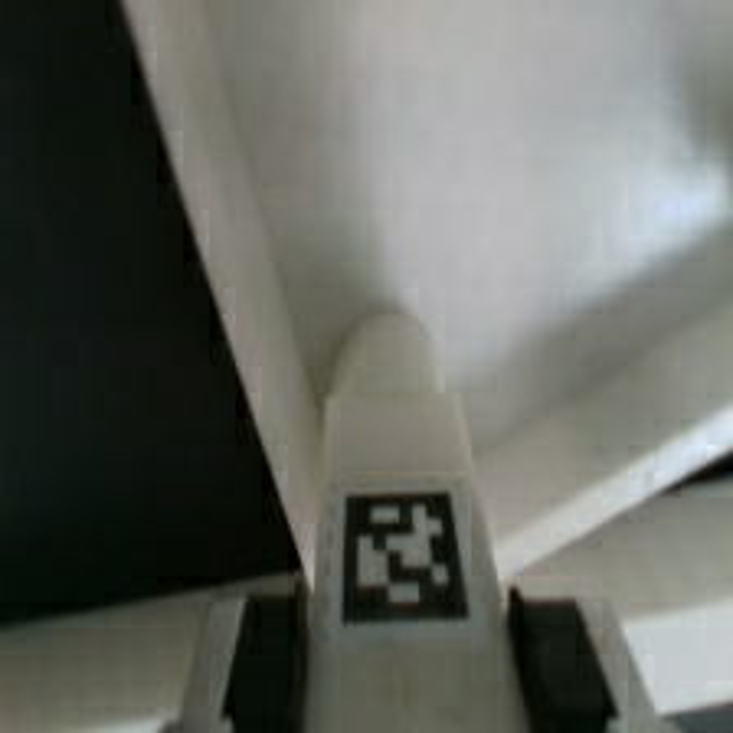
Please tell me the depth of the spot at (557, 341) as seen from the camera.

Looks like 5.7 inches.

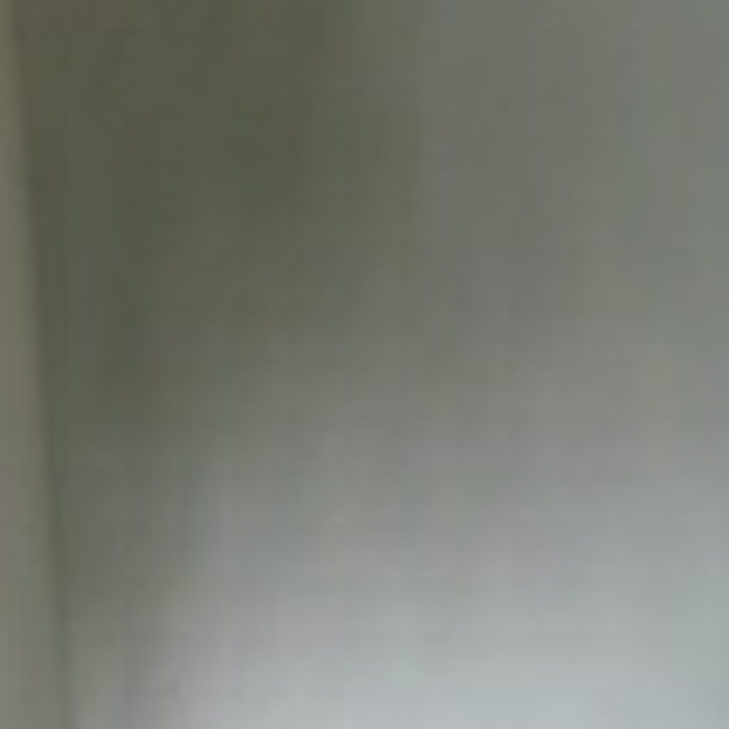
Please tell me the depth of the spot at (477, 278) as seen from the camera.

Looks like 4.1 inches.

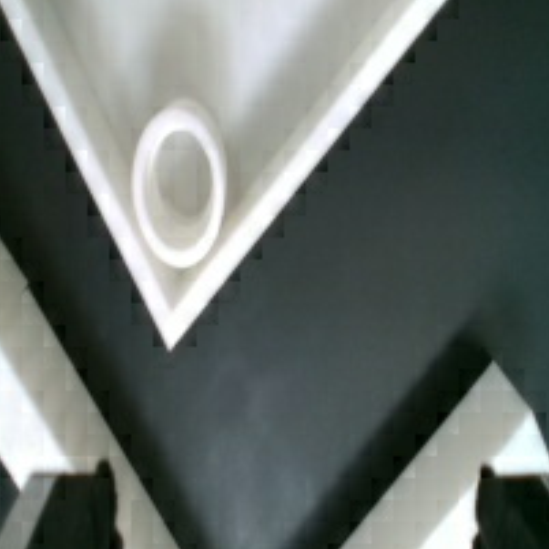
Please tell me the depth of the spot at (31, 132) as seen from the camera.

Looks like 6.9 inches.

